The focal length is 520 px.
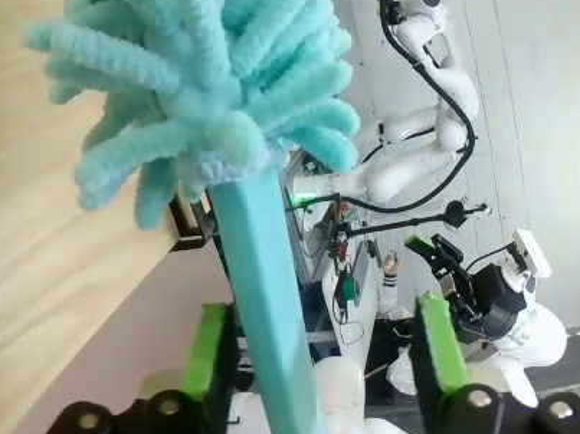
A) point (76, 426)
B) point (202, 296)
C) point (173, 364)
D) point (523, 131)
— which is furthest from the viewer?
point (523, 131)

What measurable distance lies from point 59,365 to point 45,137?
0.297 feet

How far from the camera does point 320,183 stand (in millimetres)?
2010

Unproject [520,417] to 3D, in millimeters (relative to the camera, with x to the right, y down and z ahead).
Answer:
(48, 43, 97)

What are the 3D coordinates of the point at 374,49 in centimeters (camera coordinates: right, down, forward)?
(54.1, -107.6, 321.1)

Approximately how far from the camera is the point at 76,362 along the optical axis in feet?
2.041

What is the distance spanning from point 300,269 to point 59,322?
6.092ft

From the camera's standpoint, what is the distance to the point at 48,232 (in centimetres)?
19.1

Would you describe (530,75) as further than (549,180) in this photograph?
No

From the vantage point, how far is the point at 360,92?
337.5cm

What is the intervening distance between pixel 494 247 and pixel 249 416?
3096mm

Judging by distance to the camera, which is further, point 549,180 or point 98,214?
point 549,180

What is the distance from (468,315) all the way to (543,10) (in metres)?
2.927

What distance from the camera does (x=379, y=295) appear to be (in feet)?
9.554

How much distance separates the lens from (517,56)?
9.809 feet

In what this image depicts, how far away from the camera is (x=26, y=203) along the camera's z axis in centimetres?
18.1

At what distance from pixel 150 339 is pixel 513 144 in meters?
3.066

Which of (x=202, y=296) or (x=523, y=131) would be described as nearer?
(x=202, y=296)

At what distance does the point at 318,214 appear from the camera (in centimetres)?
205.1

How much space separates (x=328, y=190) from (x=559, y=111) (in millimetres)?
2016

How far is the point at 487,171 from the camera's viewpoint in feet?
11.100

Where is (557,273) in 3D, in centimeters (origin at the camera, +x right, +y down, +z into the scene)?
(199.6, 44.4, 355.2)

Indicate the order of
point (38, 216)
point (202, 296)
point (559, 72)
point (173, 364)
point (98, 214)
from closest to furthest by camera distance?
point (38, 216)
point (98, 214)
point (173, 364)
point (202, 296)
point (559, 72)
